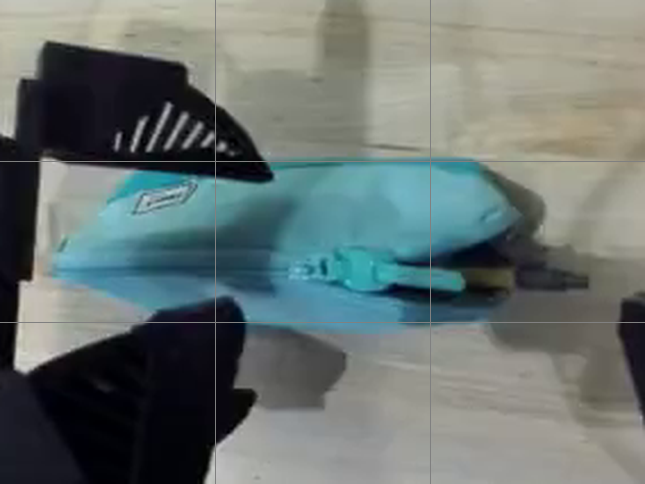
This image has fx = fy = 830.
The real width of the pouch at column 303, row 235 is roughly 8.5 centimeters.
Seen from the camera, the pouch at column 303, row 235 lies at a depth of 37.7 centimeters.
